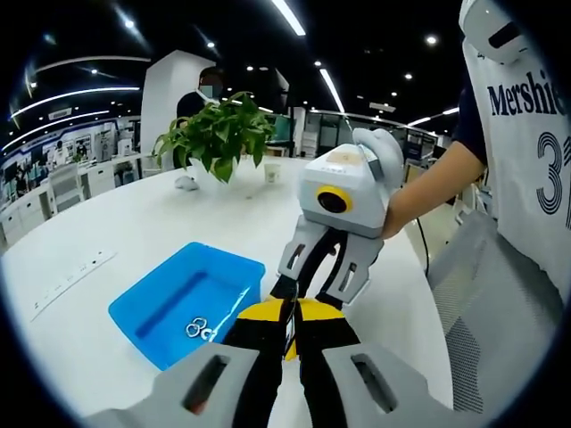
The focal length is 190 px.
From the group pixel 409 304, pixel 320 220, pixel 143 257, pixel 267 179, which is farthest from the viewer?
pixel 267 179

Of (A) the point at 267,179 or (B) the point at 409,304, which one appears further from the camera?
(A) the point at 267,179

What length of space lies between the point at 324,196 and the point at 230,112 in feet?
1.72

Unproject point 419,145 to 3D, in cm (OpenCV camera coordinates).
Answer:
(401.7, -212.8, 442.6)

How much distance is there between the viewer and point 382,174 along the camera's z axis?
131mm

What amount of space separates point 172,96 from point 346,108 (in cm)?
472.0

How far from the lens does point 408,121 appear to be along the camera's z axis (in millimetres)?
4457

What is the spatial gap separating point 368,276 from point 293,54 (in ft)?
13.06

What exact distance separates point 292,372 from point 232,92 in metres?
5.59

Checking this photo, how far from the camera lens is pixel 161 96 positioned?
2.18 meters

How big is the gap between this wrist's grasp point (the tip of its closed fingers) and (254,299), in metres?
0.11

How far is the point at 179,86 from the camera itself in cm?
225.3

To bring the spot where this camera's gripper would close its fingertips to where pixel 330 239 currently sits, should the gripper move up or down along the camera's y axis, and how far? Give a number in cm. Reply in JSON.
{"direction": "up", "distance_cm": 3.5}

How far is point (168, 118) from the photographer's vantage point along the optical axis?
7.840 feet

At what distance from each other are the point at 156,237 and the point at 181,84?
3372mm

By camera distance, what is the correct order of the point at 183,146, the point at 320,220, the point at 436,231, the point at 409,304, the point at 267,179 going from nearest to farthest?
the point at 320,220 → the point at 409,304 → the point at 183,146 → the point at 267,179 → the point at 436,231

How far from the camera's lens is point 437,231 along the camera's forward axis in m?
2.22

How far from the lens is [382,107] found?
173.63 inches

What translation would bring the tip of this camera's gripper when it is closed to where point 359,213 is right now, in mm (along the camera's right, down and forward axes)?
(51, -60, 20)

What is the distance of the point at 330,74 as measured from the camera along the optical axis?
3.29 meters

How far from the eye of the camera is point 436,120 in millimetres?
3809

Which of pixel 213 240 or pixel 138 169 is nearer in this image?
pixel 213 240

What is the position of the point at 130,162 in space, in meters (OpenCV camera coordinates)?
(-2.931, -0.981, 2.477)

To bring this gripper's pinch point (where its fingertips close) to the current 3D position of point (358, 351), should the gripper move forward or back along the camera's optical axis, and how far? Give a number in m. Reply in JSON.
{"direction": "back", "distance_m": 0.064}

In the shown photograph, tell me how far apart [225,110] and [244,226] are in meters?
0.38

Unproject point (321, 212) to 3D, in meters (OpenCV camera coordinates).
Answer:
(0.029, -0.002, 0.159)

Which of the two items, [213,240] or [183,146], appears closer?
[213,240]
